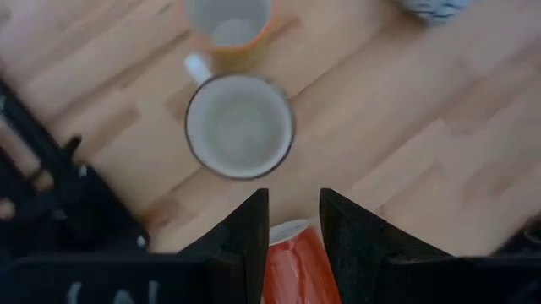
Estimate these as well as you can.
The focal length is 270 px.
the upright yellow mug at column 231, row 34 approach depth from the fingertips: 27.5 centimeters
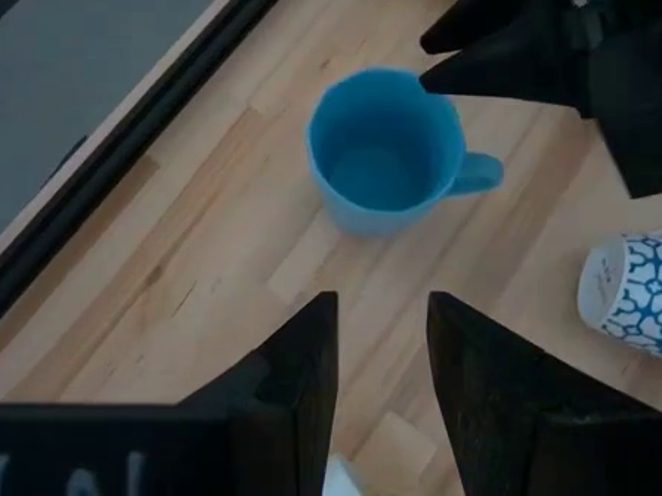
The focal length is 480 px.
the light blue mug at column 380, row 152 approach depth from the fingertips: 25.2 centimeters
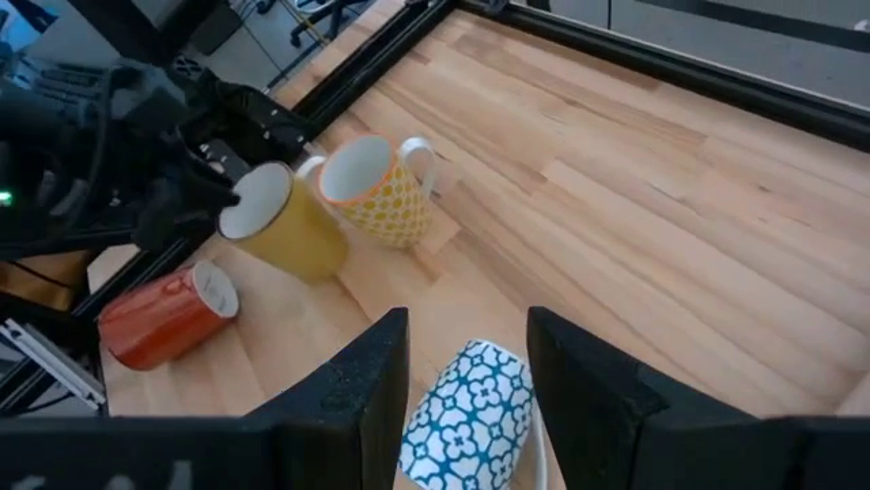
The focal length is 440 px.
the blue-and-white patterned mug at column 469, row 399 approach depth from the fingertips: 14.4 centimeters
